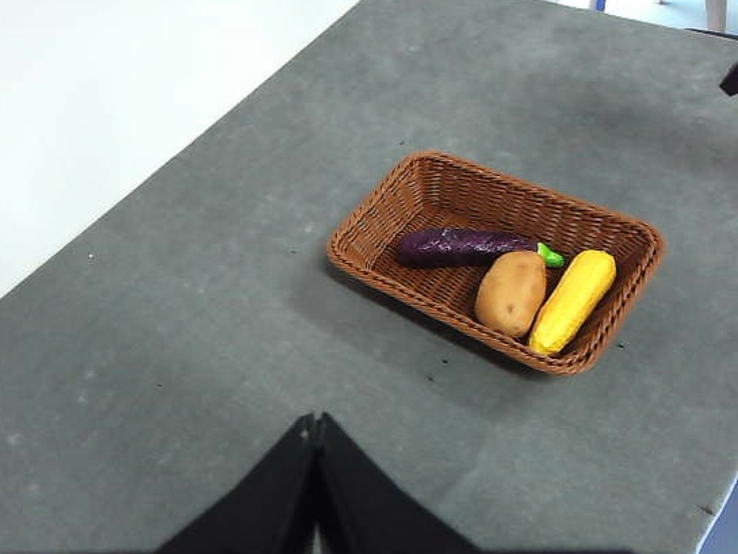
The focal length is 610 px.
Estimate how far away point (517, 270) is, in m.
0.58
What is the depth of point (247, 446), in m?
0.61
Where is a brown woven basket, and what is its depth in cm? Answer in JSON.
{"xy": [413, 201], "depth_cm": 72.5}
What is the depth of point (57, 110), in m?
0.75
